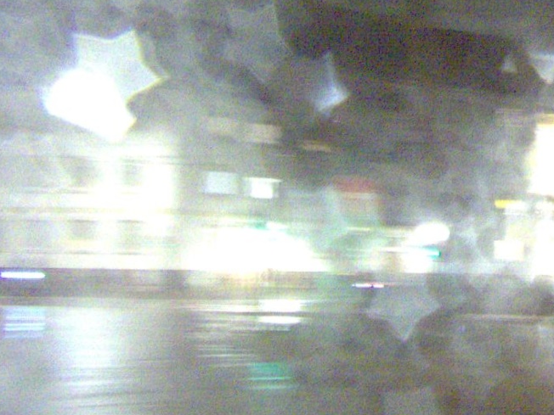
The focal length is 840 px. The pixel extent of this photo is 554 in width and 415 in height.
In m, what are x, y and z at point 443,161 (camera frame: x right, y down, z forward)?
(2.73, -0.74, 13.72)

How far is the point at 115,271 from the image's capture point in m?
46.2

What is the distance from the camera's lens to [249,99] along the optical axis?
49245mm

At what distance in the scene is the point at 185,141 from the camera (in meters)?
46.6

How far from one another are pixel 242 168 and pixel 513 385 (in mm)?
40496

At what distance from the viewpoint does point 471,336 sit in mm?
12752

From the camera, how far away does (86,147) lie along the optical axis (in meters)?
47.2

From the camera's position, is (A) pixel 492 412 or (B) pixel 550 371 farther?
(B) pixel 550 371

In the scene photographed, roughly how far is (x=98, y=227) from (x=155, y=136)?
555 centimetres

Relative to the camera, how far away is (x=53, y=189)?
4778 centimetres

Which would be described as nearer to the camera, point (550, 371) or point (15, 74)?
point (550, 371)

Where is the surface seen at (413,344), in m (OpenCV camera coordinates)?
(1.94, 1.89, 11.94)

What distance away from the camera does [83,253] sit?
46.9 meters

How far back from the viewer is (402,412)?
8464 millimetres

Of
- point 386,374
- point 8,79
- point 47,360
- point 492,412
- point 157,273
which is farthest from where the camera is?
point 8,79

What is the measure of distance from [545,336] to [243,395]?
14.0ft

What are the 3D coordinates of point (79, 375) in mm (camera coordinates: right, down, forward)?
(-2459, 2109, 11572)

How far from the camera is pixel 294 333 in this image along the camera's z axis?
14489 millimetres

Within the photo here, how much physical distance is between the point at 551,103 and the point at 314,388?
5951 millimetres

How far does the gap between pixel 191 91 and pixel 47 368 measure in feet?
117

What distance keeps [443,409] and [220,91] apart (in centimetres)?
3979

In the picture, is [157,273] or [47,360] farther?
[157,273]

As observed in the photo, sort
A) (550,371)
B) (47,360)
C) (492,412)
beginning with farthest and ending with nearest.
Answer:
1. (47,360)
2. (550,371)
3. (492,412)
